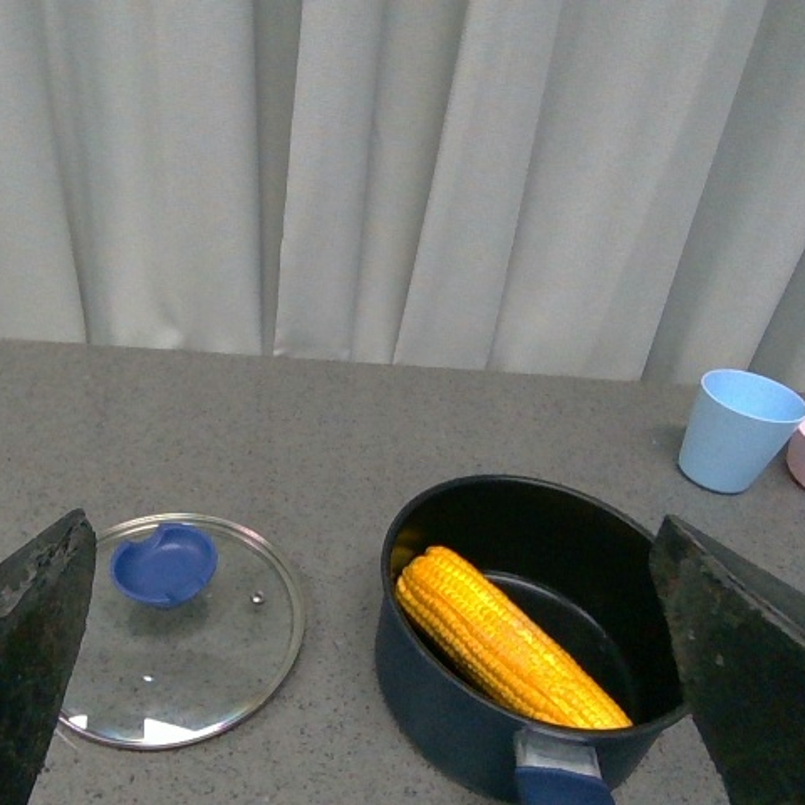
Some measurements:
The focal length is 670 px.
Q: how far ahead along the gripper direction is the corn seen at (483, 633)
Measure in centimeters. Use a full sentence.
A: The corn seen at (483, 633) lies ahead of the gripper tips, along the gripper axis, by 17.2 centimeters.
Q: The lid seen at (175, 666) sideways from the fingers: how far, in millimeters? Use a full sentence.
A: To line the gripper up with the lid seen at (175, 666), it needs to move 86 millimeters to the left.
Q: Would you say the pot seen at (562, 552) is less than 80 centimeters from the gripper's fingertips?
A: Yes
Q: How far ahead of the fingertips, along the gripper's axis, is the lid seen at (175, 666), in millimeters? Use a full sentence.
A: The forward offset of the lid seen at (175, 666) from the gripper's fingertips along the gripper's axis is 185 millimeters.
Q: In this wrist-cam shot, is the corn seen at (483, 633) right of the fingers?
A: Yes
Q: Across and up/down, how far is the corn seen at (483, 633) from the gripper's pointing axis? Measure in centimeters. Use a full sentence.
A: The gripper should go 8.5 centimeters to the right and 21.4 centimeters down.
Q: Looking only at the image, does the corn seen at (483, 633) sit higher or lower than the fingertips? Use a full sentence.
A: In the image, the corn seen at (483, 633) appears lower than the fingertips.
